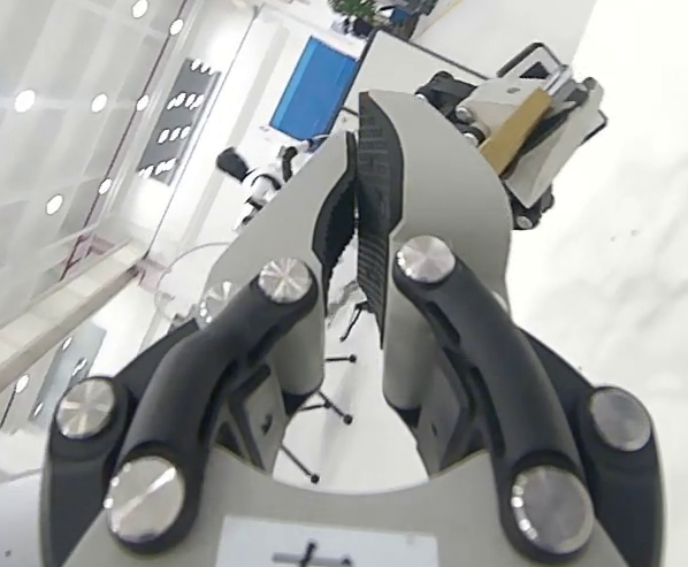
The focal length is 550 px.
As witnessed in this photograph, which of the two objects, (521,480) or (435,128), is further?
(435,128)

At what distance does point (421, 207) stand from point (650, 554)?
0.187 feet

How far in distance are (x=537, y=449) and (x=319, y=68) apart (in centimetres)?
230.9

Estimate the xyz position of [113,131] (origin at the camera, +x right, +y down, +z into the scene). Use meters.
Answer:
(-2.613, -1.656, 6.007)

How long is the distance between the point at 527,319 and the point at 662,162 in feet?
0.610

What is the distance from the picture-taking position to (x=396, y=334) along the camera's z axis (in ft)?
0.313

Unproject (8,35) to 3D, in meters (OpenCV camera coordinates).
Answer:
(-2.483, -1.763, 3.649)

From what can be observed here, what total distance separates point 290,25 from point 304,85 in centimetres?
439.8

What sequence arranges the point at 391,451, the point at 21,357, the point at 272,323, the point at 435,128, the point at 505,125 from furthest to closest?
the point at 21,357 > the point at 391,451 > the point at 505,125 > the point at 435,128 > the point at 272,323

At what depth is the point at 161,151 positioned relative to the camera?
20.522 ft

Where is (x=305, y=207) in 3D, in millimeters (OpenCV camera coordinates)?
(-7, -14, 107)

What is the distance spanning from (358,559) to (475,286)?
4.1 cm

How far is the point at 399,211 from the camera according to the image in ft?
0.336

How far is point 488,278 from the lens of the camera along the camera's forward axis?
0.328 feet

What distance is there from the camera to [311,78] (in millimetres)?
2201

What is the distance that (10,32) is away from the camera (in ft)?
11.993

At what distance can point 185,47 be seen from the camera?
236.55 inches

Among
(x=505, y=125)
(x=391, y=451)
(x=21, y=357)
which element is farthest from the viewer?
(x=21, y=357)

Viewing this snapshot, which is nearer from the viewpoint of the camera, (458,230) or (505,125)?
(458,230)

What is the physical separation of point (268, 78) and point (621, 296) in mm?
6291

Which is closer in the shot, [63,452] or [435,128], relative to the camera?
[63,452]

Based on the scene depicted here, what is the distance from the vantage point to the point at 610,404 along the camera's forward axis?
3.06 inches

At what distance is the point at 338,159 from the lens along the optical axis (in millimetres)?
119
